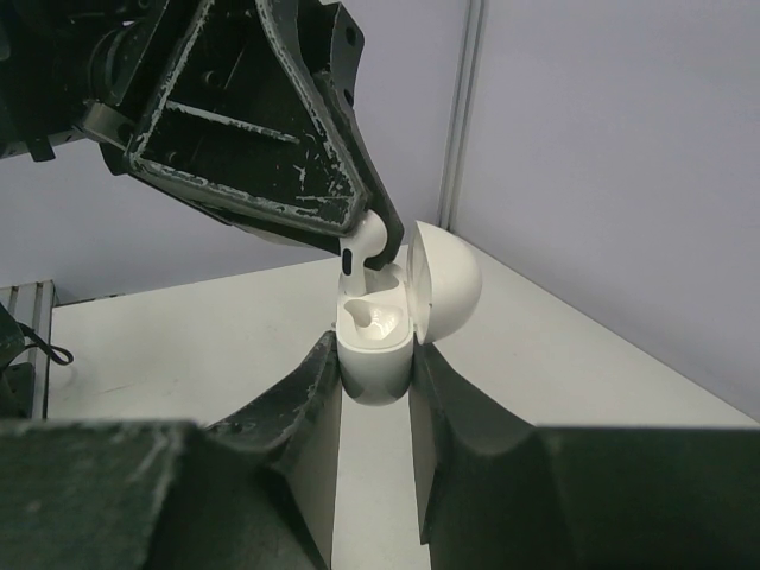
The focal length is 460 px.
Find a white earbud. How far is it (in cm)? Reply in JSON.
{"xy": [368, 242], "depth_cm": 12.8}
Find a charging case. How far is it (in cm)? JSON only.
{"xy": [429, 299], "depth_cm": 11.3}
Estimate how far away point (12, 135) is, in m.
0.216
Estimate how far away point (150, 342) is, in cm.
57.7
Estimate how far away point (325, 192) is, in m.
0.128
